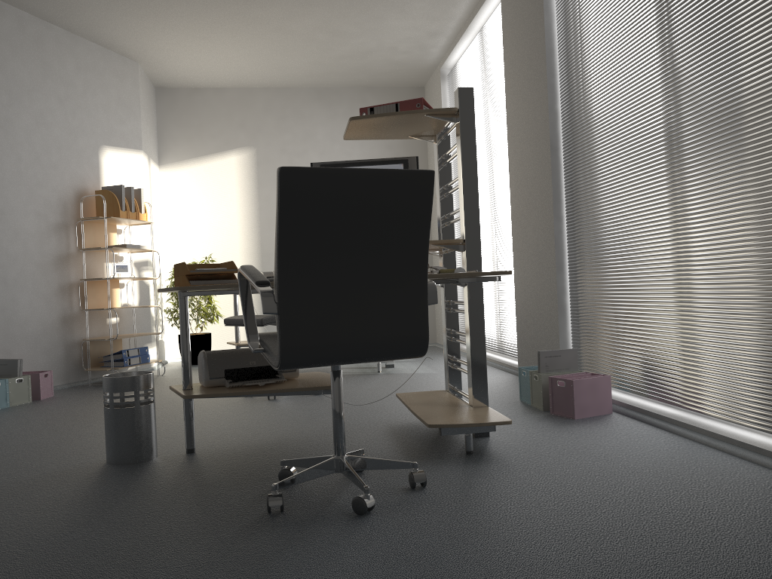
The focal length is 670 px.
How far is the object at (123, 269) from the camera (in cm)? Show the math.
Endpoints: (108, 271), (133, 268)
True span ≈ 22.0 cm
Apparent span = √((133 − 108)² + (271 − 268)²) = 25 px
Distance = focal length × true span ÷ apparent span = 670 × 22.0 ÷ 25 = 589.6 cm
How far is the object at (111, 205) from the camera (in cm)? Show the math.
Endpoints: (96, 212), (127, 212)
True span ≈ 26.9 cm
Apparent span = 127 − 96 = 31 px
Distance = focal length × true span ÷ apparent span = 670 × 26.9 ÷ 31 = 581.4 cm
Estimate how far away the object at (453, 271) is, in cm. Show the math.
Endpoints: (438, 271), (465, 270)
True span ≈ 11.8 cm
Apparent span = √((465 − 438)² + (271 − 270)²) = 27 px
Distance = focal length × true span ÷ apparent span = 670 × 11.8 ÷ 27 = 292.8 cm
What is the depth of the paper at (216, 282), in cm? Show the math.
Endpoints: (189, 282), (237, 282)
True span ≈ 22.4 cm
Apparent span = 237 − 189 = 48 px
Distance = focal length × true span ÷ apparent span = 670 × 22.4 ÷ 48 = 312.7 cm
